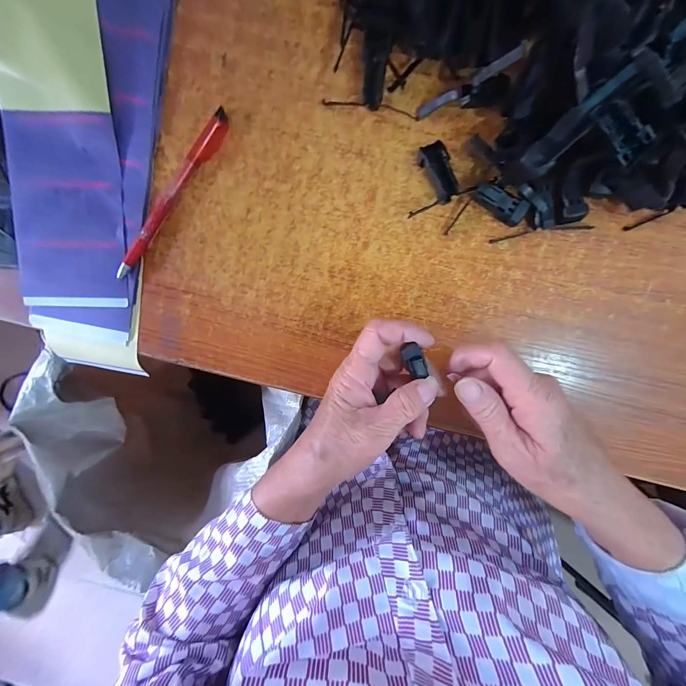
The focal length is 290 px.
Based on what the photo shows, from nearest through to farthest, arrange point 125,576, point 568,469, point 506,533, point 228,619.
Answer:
1. point 568,469
2. point 228,619
3. point 506,533
4. point 125,576

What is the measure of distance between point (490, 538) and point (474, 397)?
159mm

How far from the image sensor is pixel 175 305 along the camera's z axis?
0.926 ft

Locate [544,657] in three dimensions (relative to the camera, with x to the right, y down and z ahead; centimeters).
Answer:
(10.8, 17.0, 15.9)

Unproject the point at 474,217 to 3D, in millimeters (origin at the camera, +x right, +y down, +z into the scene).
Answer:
(118, -113, 264)

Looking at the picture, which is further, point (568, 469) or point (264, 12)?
point (264, 12)

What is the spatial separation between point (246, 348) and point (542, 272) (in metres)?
0.28

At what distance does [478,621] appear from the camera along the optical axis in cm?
17.8

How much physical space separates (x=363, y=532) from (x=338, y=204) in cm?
29.6

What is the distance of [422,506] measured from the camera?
0.893 ft

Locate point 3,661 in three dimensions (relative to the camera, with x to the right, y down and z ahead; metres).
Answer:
(-1.126, 1.056, 0.975)

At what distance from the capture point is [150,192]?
270 millimetres

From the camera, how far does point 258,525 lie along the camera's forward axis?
0.710 ft

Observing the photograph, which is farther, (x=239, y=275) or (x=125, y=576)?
(x=125, y=576)

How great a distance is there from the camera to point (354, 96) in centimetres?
25.7

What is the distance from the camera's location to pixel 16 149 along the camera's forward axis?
0.26 m

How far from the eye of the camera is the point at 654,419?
0.884ft

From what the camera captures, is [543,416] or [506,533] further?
[506,533]

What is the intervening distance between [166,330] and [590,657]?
15.60 inches

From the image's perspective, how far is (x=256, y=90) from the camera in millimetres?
260

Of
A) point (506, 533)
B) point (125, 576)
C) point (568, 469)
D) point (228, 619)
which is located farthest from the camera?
point (125, 576)

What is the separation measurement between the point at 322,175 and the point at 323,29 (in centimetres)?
12.0

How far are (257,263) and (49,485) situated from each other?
365 mm
